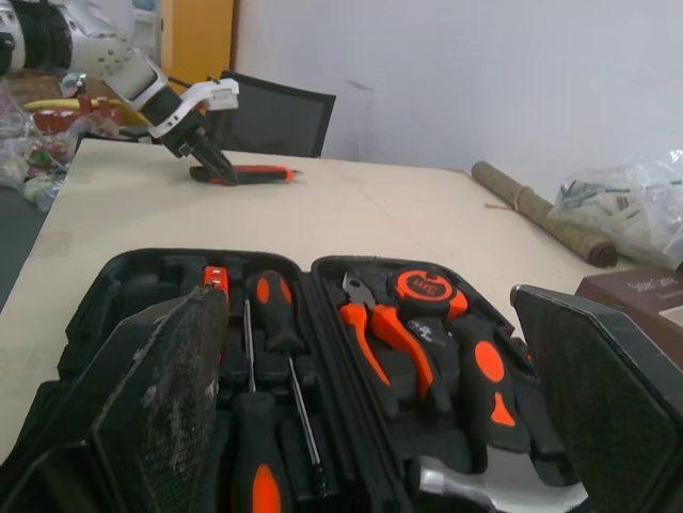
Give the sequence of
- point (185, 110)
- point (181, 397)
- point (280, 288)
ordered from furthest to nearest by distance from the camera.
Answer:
1. point (185, 110)
2. point (280, 288)
3. point (181, 397)

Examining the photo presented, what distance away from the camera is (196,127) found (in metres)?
0.505

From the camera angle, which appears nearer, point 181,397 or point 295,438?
point 181,397

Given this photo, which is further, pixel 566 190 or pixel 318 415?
pixel 566 190

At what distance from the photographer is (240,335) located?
0.885 feet

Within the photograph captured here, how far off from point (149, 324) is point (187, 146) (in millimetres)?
491

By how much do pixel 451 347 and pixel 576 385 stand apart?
22.1cm

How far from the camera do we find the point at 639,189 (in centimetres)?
50.4

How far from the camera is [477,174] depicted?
2.687ft

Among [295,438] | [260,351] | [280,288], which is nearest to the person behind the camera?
[295,438]

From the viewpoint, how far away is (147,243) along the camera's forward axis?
1.280 ft

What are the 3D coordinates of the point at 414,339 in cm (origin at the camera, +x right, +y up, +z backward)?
(5.1, -5.5, -28.7)

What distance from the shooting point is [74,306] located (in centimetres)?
29.4

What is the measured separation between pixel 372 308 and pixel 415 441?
0.372 feet

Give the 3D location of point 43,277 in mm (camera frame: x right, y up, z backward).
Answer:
(-225, -14, -316)

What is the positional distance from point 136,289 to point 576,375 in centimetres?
30.0

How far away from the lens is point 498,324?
1.069 feet

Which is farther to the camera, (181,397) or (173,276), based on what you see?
(173,276)

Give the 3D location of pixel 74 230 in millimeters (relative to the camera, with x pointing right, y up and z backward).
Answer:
(-247, 26, -386)

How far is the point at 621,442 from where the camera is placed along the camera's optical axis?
0.063 metres

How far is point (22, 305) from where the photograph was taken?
0.285m

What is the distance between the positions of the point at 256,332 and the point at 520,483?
0.171 m

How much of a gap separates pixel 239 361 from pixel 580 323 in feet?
0.672
